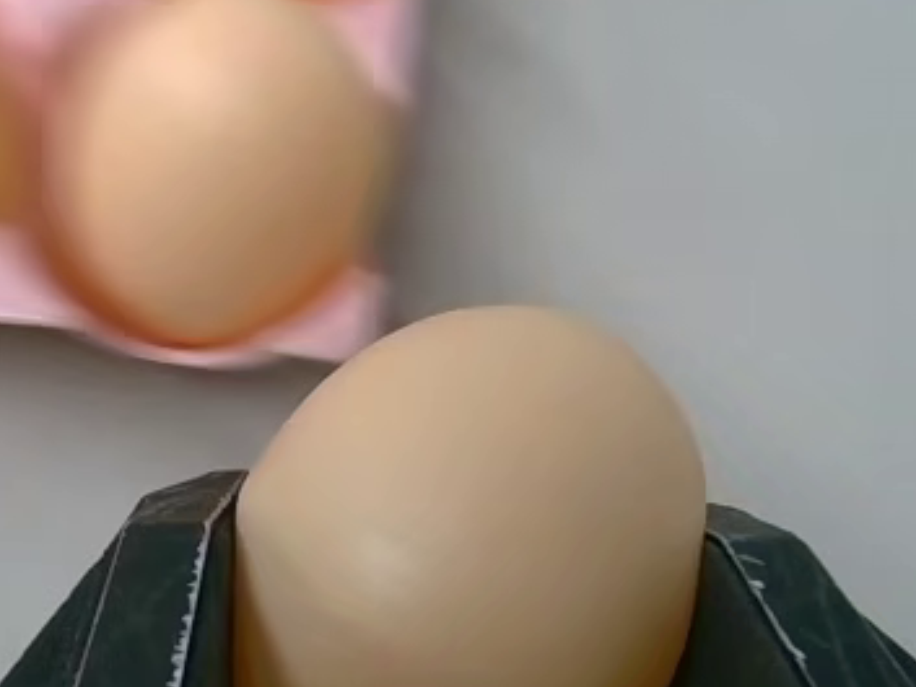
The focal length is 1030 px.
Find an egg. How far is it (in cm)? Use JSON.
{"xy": [465, 569], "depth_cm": 7.2}
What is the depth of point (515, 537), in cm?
7.3
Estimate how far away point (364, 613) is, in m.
0.073
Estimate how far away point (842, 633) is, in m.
0.069
